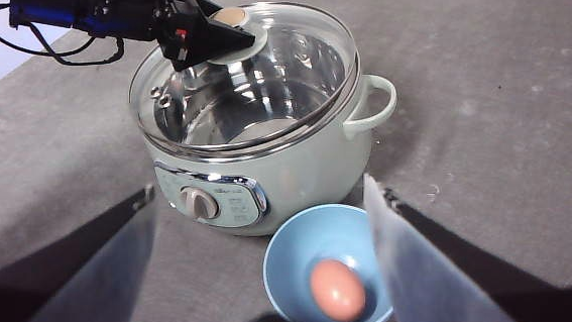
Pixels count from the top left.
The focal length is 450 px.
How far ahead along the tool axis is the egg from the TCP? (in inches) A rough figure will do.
8

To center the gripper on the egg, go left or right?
right

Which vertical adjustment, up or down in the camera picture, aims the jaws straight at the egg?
down

